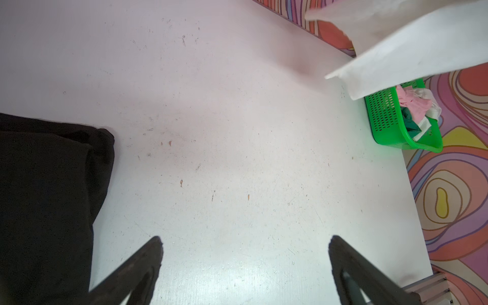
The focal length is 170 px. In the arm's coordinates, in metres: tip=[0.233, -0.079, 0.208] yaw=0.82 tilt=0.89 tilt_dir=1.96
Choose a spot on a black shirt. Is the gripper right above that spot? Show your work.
Black shirt: at (44, 197)
Spot straight below the gripper: (184, 224)
Gap right in the picture ≈ -0.145 m
Gap up in the picture ≈ 0.032 m
Picture right, in the arm's axes = (cos(yaw), sin(yaw)) = (cos(0.82), sin(0.82)) = (0.682, 0.731)
Picture up, in the arm's axes = (-sin(yaw), cos(yaw)) = (-0.731, 0.682)
Move = gap right * picture right + gap up * picture up = -0.145 * (0.682, 0.731) + 0.032 * (-0.731, 0.682) = (-0.122, -0.084) m
Target = tip + move = (0.233, -0.079) + (-0.122, -0.084) = (0.111, -0.163) m
Length of the move = sqrt((-0.122)^2 + (-0.084)^2) = 0.148 m
Lined up (within 0.02 m)? 0.148 >= 0.02, so no
